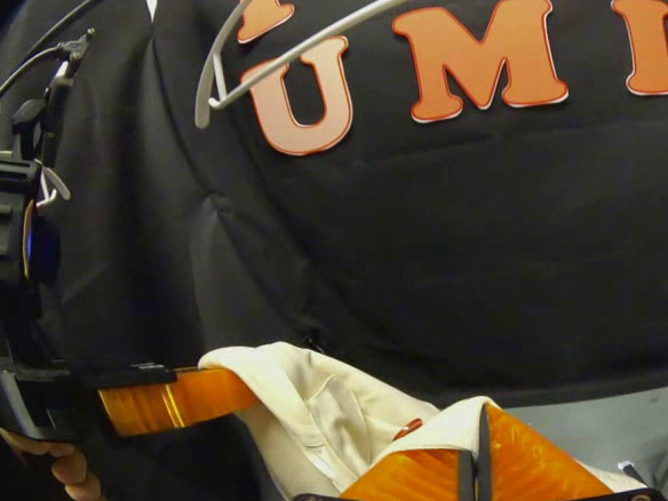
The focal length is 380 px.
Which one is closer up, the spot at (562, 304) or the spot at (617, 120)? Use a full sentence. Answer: Looking at the spot at (562, 304) and the spot at (617, 120), the camera sits closer to the spot at (617, 120).
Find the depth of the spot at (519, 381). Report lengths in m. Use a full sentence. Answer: The spot at (519, 381) is at a depth of 1.088 m.
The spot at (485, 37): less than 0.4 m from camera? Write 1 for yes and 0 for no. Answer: 0
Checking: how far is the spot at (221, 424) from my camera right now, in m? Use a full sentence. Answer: The distance from the camera to the spot at (221, 424) is 0.964 m.
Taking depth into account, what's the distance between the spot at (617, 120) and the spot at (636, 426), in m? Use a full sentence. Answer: The direct distance between the spot at (617, 120) and the spot at (636, 426) works out to 1.099 m.
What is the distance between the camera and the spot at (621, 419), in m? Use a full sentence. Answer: The range from the camera to the spot at (621, 419) is 0.809 m.
